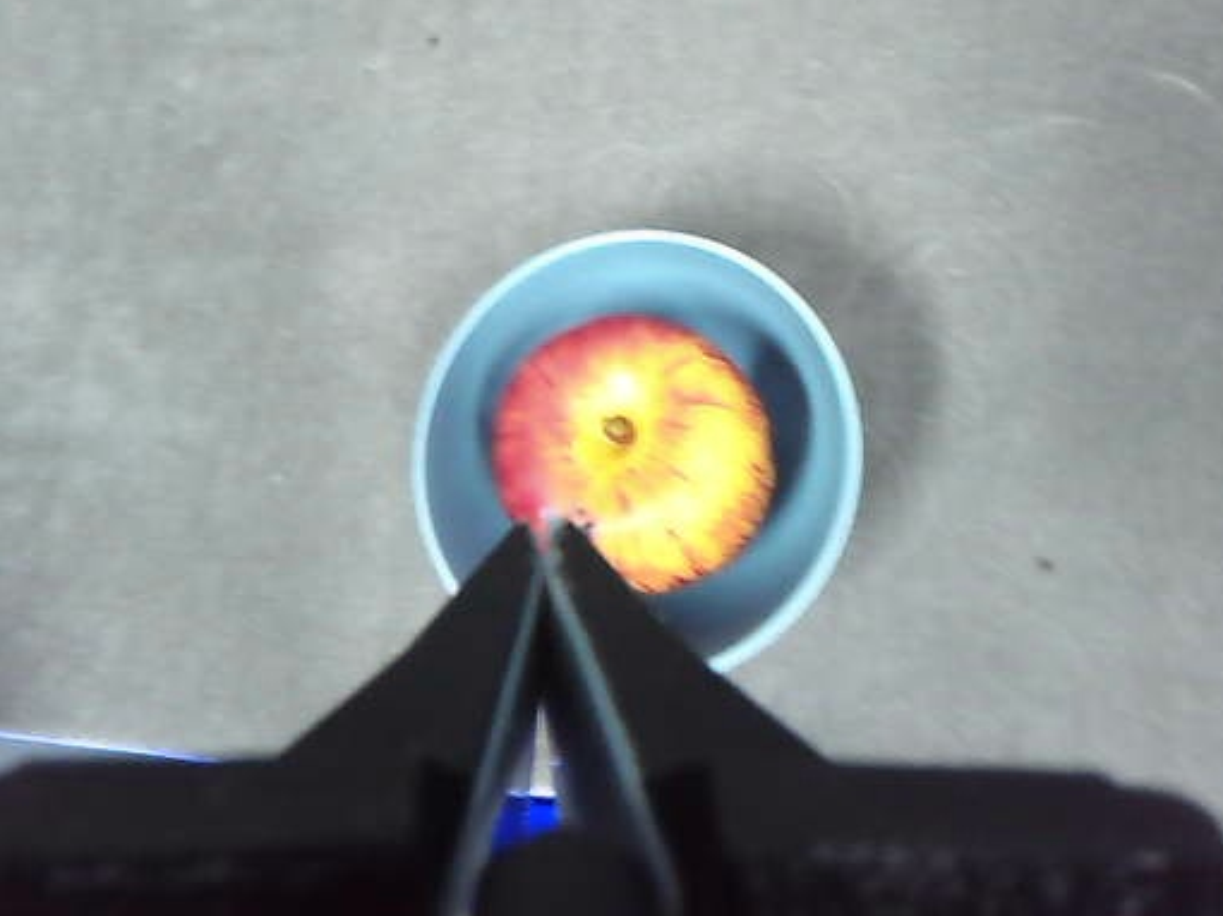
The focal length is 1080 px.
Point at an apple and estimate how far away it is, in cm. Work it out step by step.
Pixel: (629, 428)
Edges: (513, 372), (764, 517)
Span in pixels = sqrt((764 - 513)^2 + (517 - 372)^2) = 290 px
Real span ≈ 7.5 cm
Depth = focal length * real span / span in pixels = 1080 * 7.5 / 290 = 27.9 cm
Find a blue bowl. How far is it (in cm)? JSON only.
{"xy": [699, 284], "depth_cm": 30.7}
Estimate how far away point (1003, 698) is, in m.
0.290
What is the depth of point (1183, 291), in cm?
29.6
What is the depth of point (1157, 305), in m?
0.297
